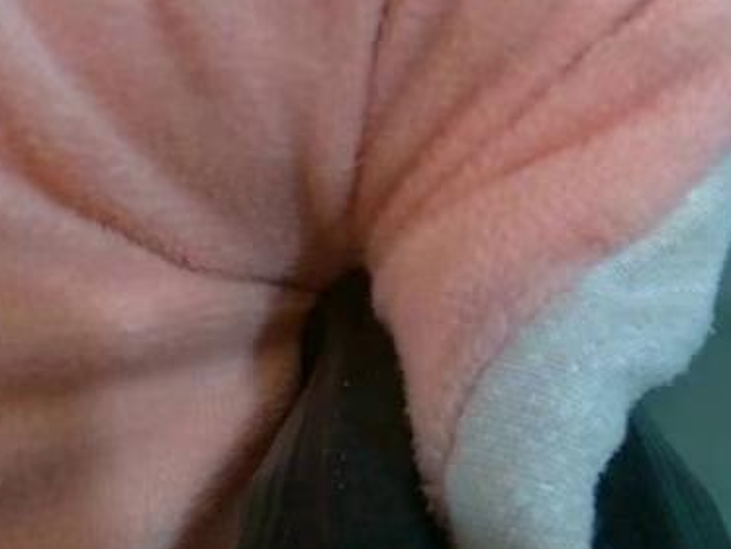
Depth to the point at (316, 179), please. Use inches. The depth is 3.2 inches.
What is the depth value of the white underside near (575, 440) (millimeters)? Looks like 58 millimeters.
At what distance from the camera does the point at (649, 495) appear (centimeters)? I'd say 6.2 centimeters.
